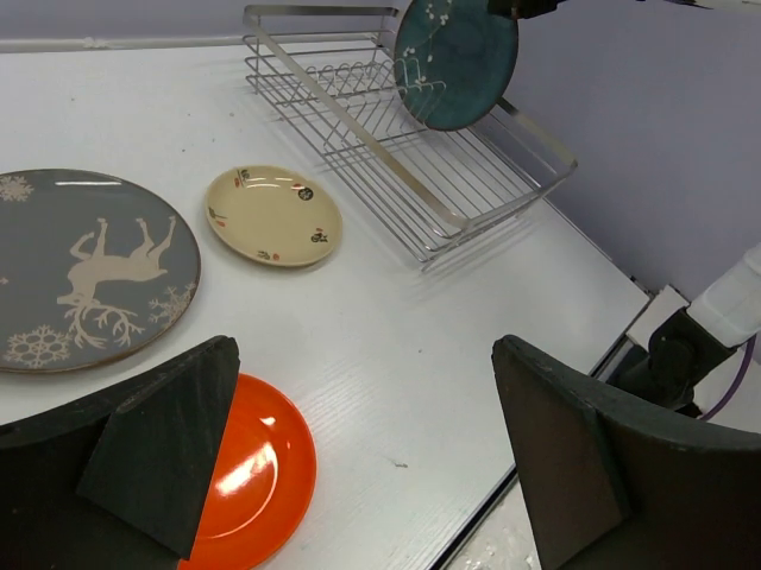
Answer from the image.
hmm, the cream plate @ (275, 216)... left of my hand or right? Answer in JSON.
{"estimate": "left"}
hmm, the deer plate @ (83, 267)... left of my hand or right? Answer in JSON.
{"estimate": "left"}
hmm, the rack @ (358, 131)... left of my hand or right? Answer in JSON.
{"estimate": "left"}
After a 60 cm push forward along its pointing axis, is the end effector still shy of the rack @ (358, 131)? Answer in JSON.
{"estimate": false}
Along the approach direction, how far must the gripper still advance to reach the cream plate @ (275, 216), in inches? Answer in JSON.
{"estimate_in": 12.4}
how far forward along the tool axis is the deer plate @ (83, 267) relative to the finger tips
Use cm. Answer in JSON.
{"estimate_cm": 18.5}
